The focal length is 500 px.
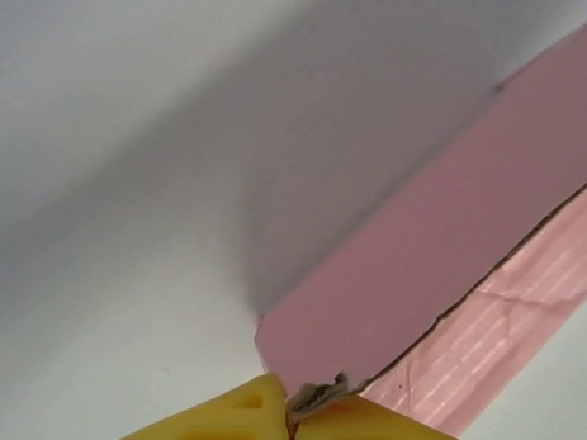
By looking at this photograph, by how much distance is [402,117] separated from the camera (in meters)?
0.220

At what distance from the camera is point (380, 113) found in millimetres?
219

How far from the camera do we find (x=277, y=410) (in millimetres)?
78

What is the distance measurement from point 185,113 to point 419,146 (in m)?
0.103

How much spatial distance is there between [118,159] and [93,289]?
0.184ft

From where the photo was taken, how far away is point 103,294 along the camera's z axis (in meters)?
0.208

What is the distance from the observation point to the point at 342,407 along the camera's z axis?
3.17 inches

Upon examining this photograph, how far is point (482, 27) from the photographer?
0.734 ft

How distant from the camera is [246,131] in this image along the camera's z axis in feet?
0.703

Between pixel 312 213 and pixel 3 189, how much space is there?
130mm

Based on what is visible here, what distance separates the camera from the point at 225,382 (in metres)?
0.212

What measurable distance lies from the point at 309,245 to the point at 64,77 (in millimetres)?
126

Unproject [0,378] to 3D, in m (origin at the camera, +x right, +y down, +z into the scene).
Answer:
(-0.122, 0.066, 0.204)

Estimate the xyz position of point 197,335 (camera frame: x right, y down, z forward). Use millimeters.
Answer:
(-41, 49, 211)

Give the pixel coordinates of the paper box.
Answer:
[484, 209]
